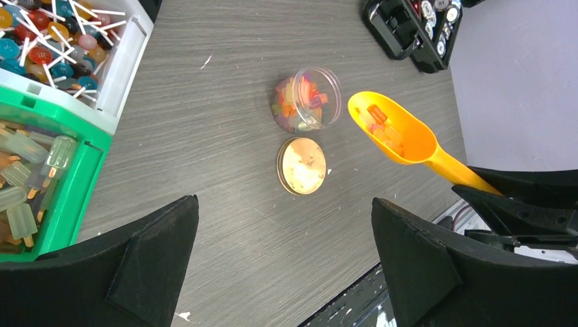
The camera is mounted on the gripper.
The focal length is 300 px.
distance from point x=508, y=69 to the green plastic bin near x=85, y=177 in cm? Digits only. 85.7
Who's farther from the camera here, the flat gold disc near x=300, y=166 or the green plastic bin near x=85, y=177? flat gold disc
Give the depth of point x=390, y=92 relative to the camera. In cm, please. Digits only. 58.8
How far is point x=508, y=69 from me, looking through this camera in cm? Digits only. 69.0
